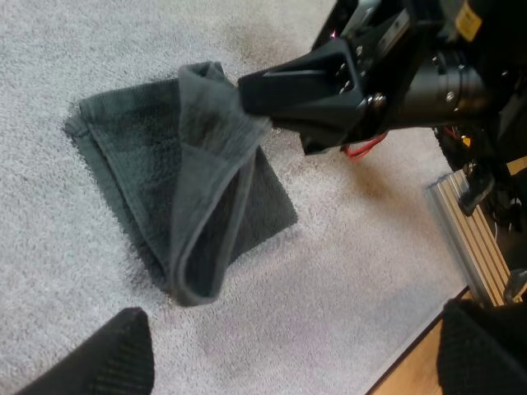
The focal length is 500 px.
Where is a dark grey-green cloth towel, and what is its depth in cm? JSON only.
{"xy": [170, 150], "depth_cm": 35.9}
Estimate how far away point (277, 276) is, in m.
0.392
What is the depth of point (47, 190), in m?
0.296
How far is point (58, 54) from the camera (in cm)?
32.8
